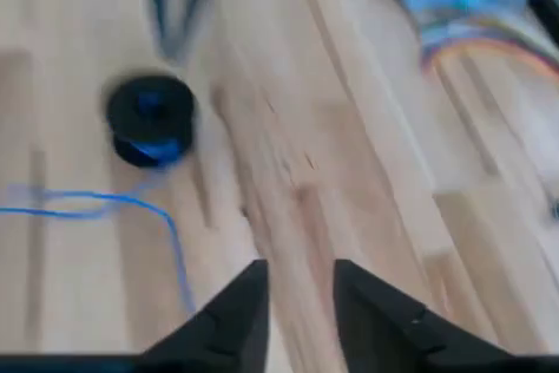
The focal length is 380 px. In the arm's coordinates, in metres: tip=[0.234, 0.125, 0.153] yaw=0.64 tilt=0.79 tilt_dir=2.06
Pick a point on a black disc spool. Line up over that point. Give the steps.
Black disc spool: at (151, 100)
Where the gripper would land: (247, 340)
Error right in the image ≈ -0.080 m
Error up in the image ≈ 0.166 m
Image right, in the arm's axes = (cos(yaw), sin(yaw)) = (cos(0.64), sin(0.64)) = (0.802, 0.597)
Image up, in the arm's axes = (-sin(yaw), cos(yaw)) = (-0.597, 0.802)
Move = error right × image right + error up × image up = -0.080 × (0.802, 0.597) + 0.166 × (-0.597, 0.802) = (-0.163, 0.085) m
Goal = tip + move = (0.234, 0.125) + (-0.163, 0.085) = (0.071, 0.210) m
Length of the move = √((-0.163)² + 0.085²) = 0.184 m
Lined up already (within 0.02 m)? 0.184 ≥ 0.02, so no
